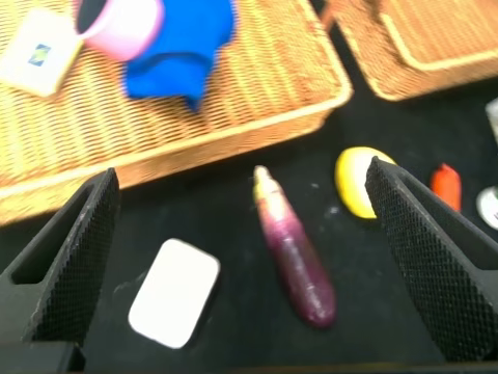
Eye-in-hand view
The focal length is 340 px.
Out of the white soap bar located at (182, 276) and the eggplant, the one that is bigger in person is the eggplant.
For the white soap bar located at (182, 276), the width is 5.9cm.
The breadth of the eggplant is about 3.9cm.
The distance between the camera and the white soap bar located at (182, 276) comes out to 31.6cm.
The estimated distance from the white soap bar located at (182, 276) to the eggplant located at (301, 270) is 11.4cm.
